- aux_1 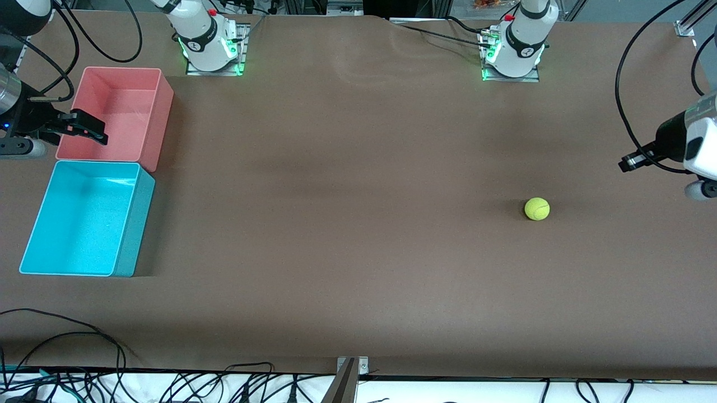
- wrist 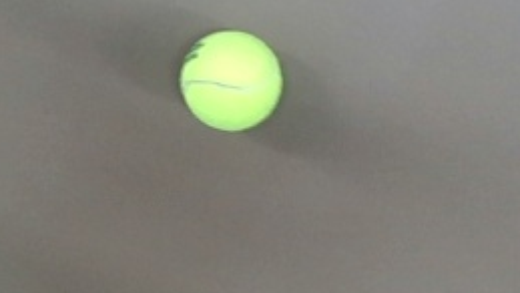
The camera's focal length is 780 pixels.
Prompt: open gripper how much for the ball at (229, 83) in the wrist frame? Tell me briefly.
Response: About 6.5 centimetres across.

